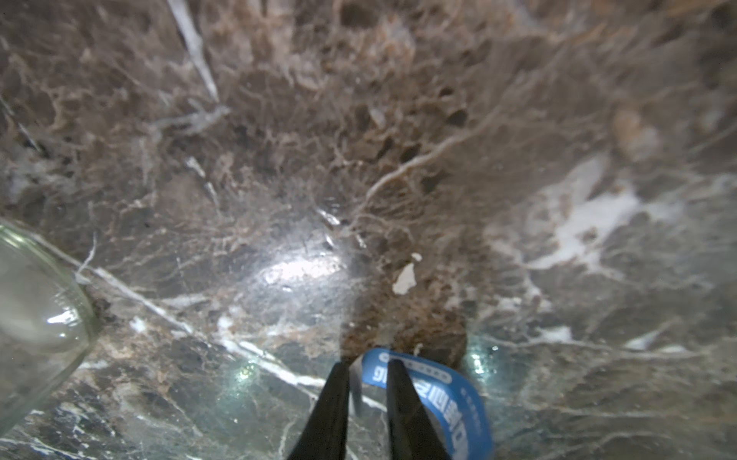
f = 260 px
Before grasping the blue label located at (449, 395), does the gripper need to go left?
no
